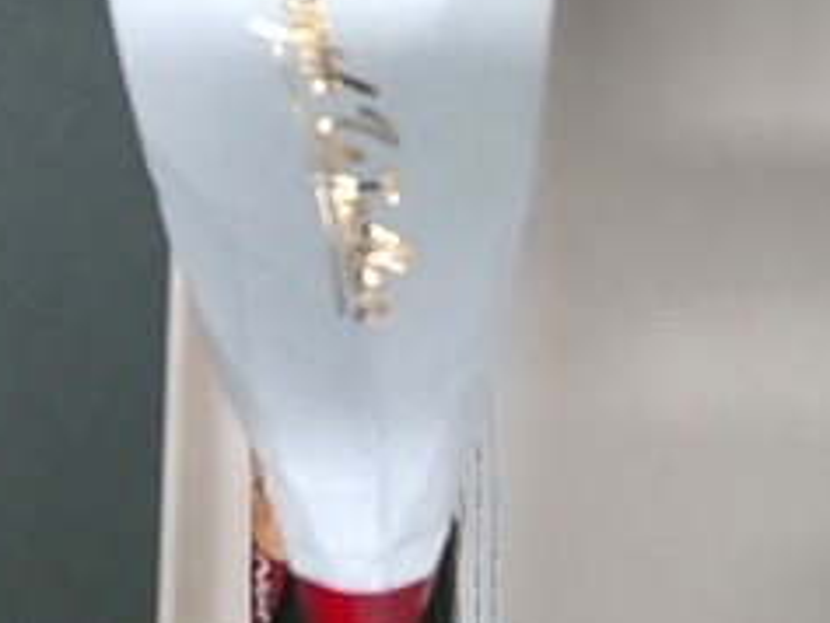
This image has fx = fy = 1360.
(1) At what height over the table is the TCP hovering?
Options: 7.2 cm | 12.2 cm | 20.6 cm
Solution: 12.2 cm
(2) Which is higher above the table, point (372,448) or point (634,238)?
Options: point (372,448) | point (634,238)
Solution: point (372,448)
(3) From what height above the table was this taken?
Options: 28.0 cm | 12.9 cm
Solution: 28.0 cm
